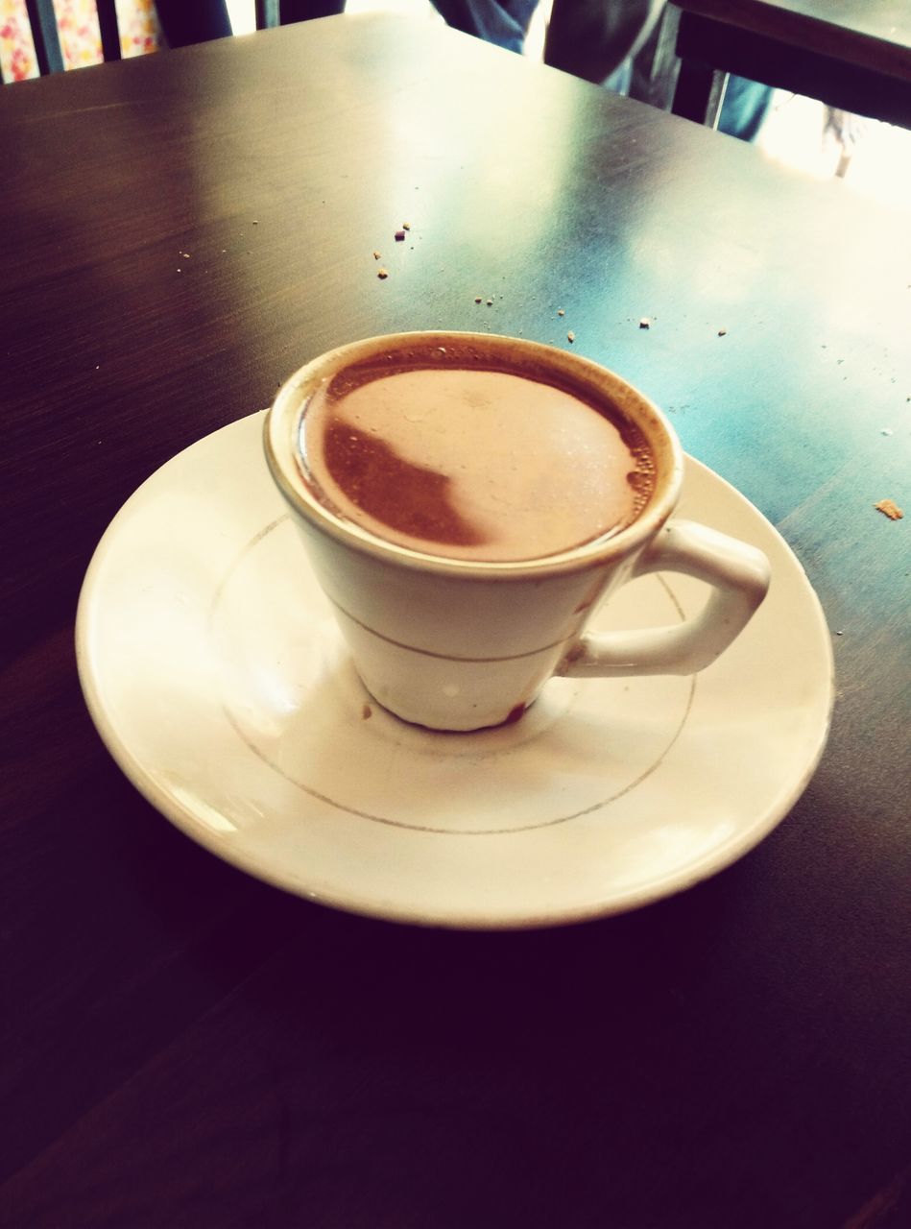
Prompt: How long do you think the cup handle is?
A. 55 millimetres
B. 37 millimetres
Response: B

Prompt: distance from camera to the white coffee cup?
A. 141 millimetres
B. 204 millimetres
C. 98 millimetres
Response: B

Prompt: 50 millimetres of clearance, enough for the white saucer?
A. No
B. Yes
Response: A

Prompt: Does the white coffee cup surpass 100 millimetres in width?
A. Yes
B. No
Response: B

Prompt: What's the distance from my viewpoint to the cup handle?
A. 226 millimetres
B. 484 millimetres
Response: A

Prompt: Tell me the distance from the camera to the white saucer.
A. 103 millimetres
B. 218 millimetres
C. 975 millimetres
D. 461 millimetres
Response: B

